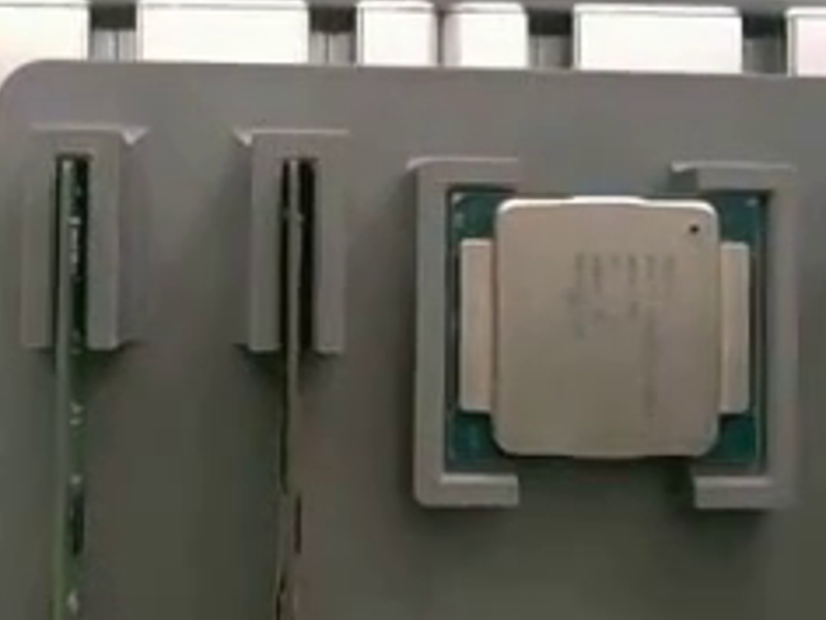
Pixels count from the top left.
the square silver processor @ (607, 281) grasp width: 1.5 in
